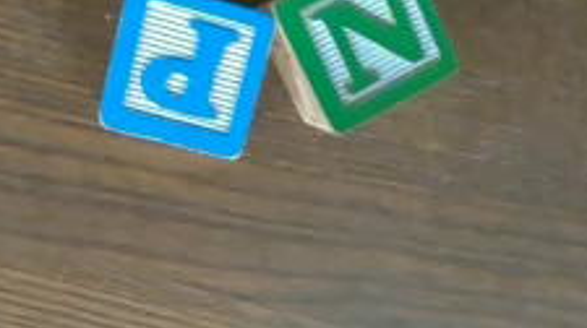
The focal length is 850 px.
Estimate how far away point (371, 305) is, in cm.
21.7
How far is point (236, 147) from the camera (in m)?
0.174
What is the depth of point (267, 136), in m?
0.205
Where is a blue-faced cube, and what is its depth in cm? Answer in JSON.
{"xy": [191, 45], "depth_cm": 16.9}
